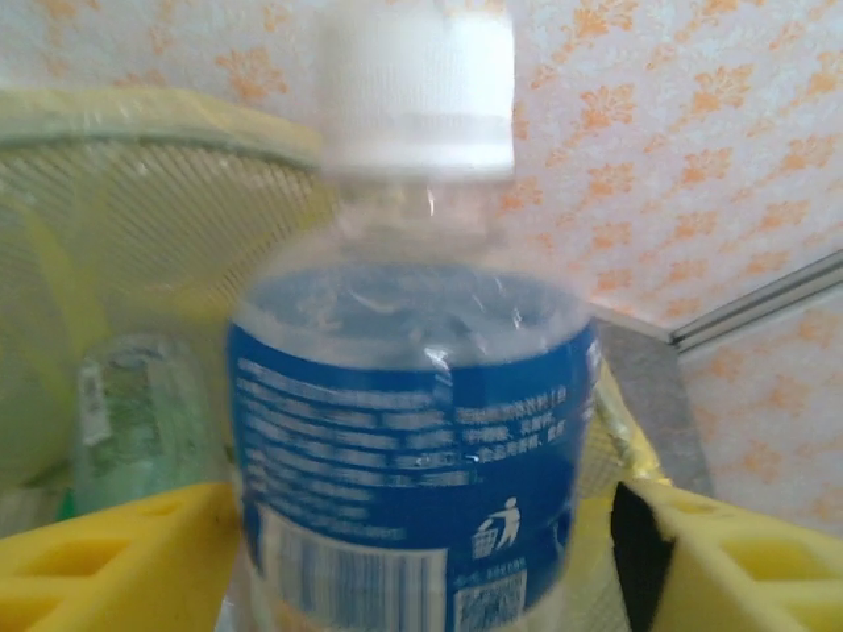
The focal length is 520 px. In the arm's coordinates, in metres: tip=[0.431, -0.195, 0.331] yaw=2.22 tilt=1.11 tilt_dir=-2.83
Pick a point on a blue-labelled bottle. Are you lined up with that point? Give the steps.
Blue-labelled bottle: pixel (414, 374)
Spot straight below the gripper: (421, 508)
Offset right in the image ≈ -0.026 m
Offset up in the image ≈ 0.004 m
Image right, in the arm's axes = (cos(yaw), sin(yaw)) = (cos(2.22), sin(2.22)) = (-0.605, 0.797)
Image up, in the arm's axes = (-sin(yaw), cos(yaw)) = (-0.797, -0.605)
Move = offset right × image right + offset up × image up = -0.026 × (-0.605, 0.797) + 0.004 × (-0.797, -0.605) = (0.013, -0.023) m
Target = tip + move = (0.431, -0.195) + (0.013, -0.023) = (0.444, -0.218) m
Length of the move = √(0.013² + (-0.023)²) = 0.026 m
Lined up (within 0.02 m)? 0.026 ≥ 0.02, so no
